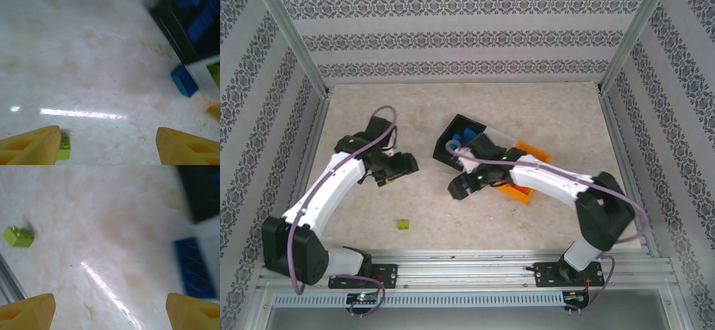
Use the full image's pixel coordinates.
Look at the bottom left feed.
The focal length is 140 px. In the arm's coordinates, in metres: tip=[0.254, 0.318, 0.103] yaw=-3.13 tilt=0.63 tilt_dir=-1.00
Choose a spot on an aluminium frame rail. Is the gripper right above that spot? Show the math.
Aluminium frame rail: pixel (10, 283)
Where the gripper would land: (135, 280)
Gap right in the picture ≈ -0.246 m
Gap up in the picture ≈ -0.019 m
Picture right, in the arm's axes = (cos(yaw), sin(yaw)) = (cos(-3.13), sin(-3.13)) = (-1.000, -0.012)
Picture up, in the arm's axes = (-sin(yaw), cos(yaw)) = (0.012, -1.000)
Move = gap right × picture right + gap up × picture up = -0.246 × (-1.000, -0.012) + (-0.019) × (0.012, -1.000) = (0.246, 0.022) m
New position = tip + move = (0.254, 0.318) + (0.246, 0.022) = (0.500, 0.340) m
Distance to move = √(0.246² + 0.022²) = 0.247 m
Lined up (within 0.02 m)? 0.247 ≥ 0.02, so no
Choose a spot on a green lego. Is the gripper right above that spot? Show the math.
Green lego: pixel (18, 236)
Where the gripper would land: (135, 280)
Gap right in the picture ≈ -0.183 m
Gap up in the picture ≈ 0.065 m
Picture right, in the arm's axes = (cos(yaw), sin(yaw)) = (cos(-3.13), sin(-3.13)) = (-1.000, -0.012)
Picture up, in the arm's axes = (-sin(yaw), cos(yaw)) = (0.012, -1.000)
Move = gap right × picture right + gap up × picture up = -0.183 × (-1.000, -0.012) + 0.065 × (0.012, -1.000) = (0.184, -0.063) m
New position = tip + move = (0.254, 0.318) + (0.184, -0.063) = (0.438, 0.255) m
Distance to move = √(0.184² + (-0.063)²) = 0.194 m
Lined up (within 0.02 m)? 0.194 ≥ 0.02, so no
